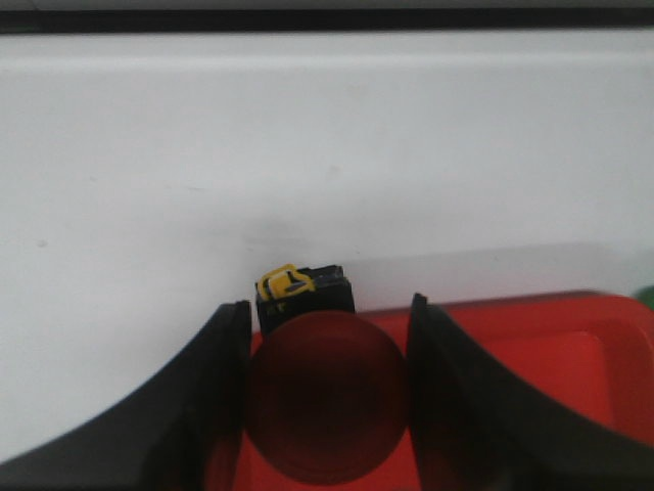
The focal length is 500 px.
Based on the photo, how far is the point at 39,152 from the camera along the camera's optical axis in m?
0.277

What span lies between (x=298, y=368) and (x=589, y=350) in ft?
0.861

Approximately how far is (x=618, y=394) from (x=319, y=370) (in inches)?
10.40

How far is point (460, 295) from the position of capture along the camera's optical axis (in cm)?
30.1

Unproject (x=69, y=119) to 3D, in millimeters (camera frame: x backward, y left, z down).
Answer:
(-281, 143, -58)

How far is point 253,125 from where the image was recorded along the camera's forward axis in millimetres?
296

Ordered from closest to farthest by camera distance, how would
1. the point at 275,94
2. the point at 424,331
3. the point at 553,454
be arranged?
the point at 553,454 → the point at 424,331 → the point at 275,94

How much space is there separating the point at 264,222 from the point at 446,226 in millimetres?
110

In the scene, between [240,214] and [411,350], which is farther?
[240,214]

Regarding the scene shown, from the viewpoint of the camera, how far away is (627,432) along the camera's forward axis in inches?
11.42

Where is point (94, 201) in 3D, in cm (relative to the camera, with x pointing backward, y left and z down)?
(-27.9, 12.9, -1.2)

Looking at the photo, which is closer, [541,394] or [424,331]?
[541,394]

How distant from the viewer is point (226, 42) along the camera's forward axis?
0.978ft

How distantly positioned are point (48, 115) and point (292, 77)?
0.453 ft

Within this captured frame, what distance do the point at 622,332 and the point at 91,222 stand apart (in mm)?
305

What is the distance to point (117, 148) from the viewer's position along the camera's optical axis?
283mm

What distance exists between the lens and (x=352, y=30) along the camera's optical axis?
31.0 centimetres

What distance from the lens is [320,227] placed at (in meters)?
0.295

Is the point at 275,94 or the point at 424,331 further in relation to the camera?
the point at 275,94

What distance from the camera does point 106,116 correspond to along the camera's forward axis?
28.4 centimetres

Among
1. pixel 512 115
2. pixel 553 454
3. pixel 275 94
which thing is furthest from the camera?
pixel 512 115

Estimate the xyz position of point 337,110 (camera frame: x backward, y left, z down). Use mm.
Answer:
(-304, -6, -68)

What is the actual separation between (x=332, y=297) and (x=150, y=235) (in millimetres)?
181
